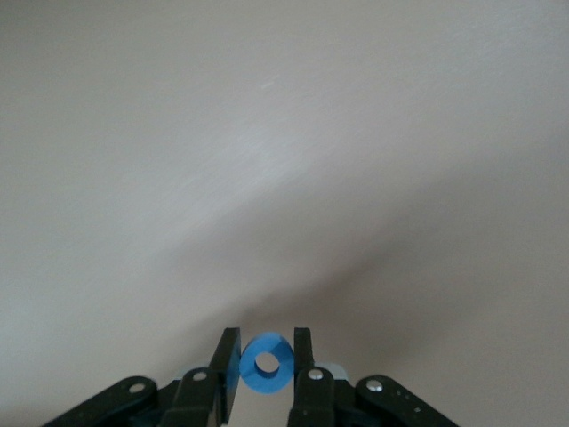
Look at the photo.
**From the camera, how far is pixel (20, 382)? Report lengths in mm.**
225

**Measure pixel (210, 211) to pixel (60, 357), straight line. Report lengths in mm.**
139

**What distance separates pixel (381, 145) from the camera? Report lengths in mm.**
225

**is pixel (415, 374) further away than 400 millimetres from cam**
no

**What's the camera depth reading for pixel (210, 211)? Report lengths in mm.**
223

**does the camera sit more than 300 millimetres from pixel (278, 87)**
no

